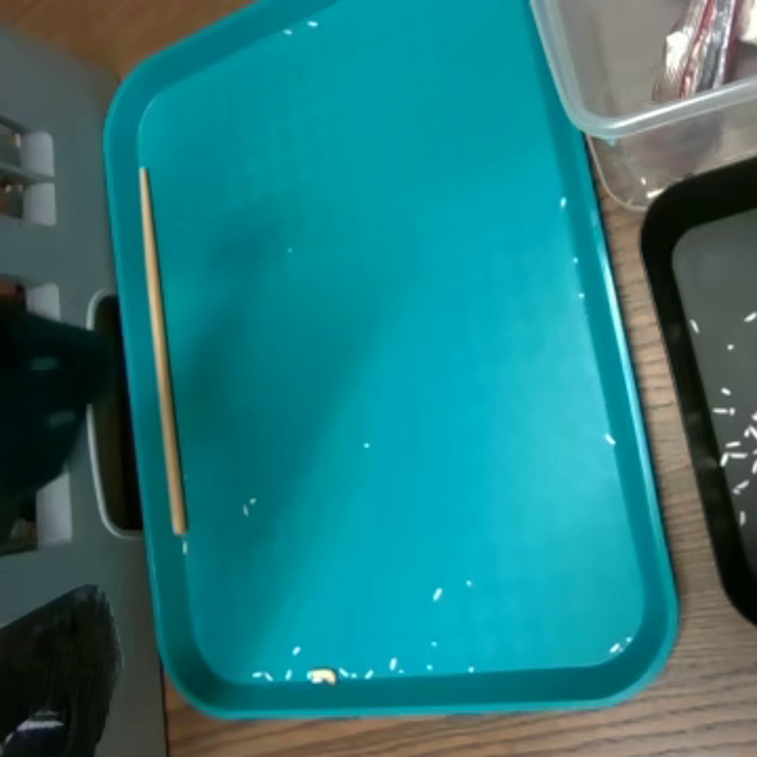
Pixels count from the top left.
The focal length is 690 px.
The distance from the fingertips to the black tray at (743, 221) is 271mm.
